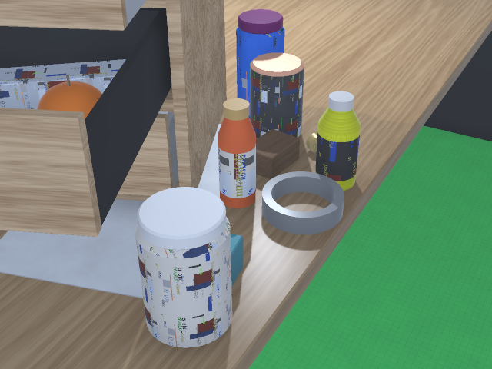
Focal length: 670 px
Q: Compared with the block @ (275,153), is the jar @ (185,266) closer to the camera? Answer yes or no.
A: Yes
Q: Compared with the bottle @ (338,140), is the point at (89,98) closer to the camera? Answer yes or no.
A: Yes
Q: Compared with the point at (261,118), is the point at (83,226) closer to the camera? Answer yes or no.
A: Yes
